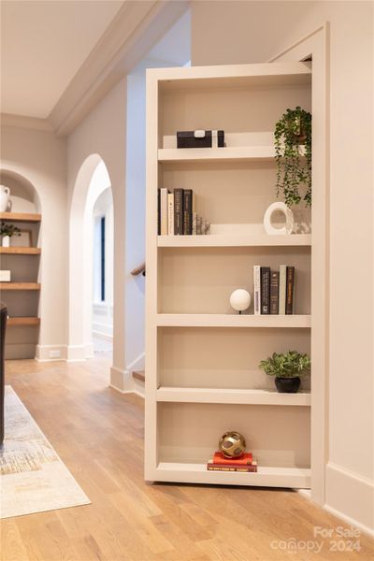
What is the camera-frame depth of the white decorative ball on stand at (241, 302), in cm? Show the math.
Edges: (240, 288), (240, 313)
Physical span parallel to the image plane ≈ 12.1 cm
Span in the image = 313 - 288 = 25 px
Focal length ≈ 560 px
Depth = focal length * physical span / span in the image = 560 * 12.1 / 25 = 271.0 cm
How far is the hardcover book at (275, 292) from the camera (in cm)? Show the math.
Edges: (274, 270), (274, 314)
Physical span parallel to the image plane ≈ 20.9 cm
Span in the image = 314 - 270 = 44 px
Depth = focal length * physical span / span in the image = 560 * 20.9 / 44 = 266.0 cm
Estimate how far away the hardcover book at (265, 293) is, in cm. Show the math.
Edges: (265, 267), (265, 314)
Physical span parallel to the image plane ≈ 22.5 cm
Span in the image = 314 - 267 = 47 px
Depth = focal length * physical span / span in the image = 560 * 22.5 / 47 = 268.1 cm
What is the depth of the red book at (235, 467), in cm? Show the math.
Edges: (206, 466), (257, 466)
Physical span parallel to the image plane ≈ 23.6 cm
Span in the image = 257 - 206 = 51 px
Depth = focal length * physical span / span in the image = 560 * 23.6 / 51 = 259.1 cm
